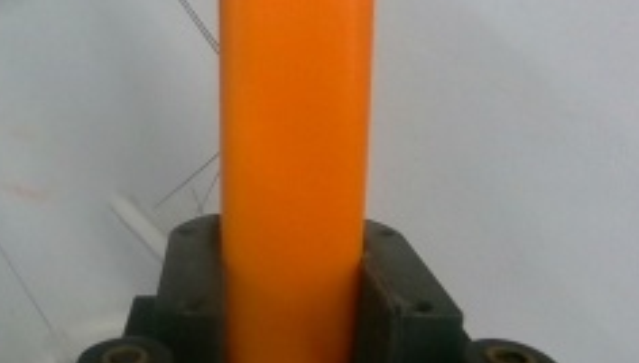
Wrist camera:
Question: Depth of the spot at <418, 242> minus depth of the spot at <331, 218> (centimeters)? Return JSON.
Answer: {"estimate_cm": 13}

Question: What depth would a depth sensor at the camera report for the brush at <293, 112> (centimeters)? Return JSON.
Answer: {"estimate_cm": 8}

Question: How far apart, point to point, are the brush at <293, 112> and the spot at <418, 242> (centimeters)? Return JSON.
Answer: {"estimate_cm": 15}

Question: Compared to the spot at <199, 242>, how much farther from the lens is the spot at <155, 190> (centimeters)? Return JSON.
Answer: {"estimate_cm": 12}

